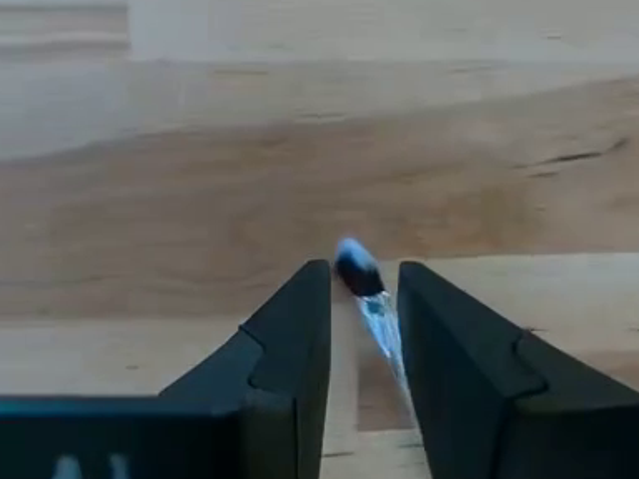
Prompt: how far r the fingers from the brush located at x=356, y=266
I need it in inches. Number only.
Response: 0.4

